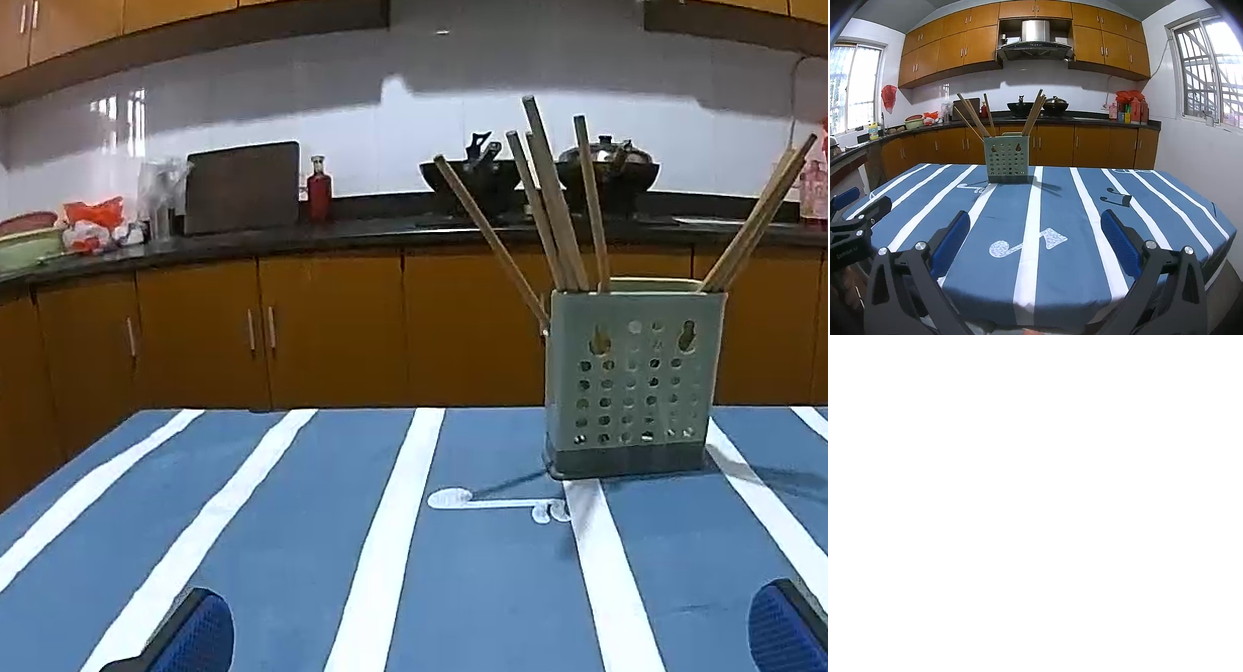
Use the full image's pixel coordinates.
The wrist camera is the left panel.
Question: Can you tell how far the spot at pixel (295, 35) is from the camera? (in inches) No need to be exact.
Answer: 78 inches.

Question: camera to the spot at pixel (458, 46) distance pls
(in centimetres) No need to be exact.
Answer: 197 centimetres.

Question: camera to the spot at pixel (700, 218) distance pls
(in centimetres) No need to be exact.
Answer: 198 centimetres.

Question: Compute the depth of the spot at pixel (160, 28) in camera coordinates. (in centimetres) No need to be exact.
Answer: 168 centimetres.

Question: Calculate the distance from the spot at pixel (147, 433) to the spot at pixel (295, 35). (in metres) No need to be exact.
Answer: 1.80 metres.

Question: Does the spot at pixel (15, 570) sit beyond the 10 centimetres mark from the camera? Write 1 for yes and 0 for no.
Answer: 1

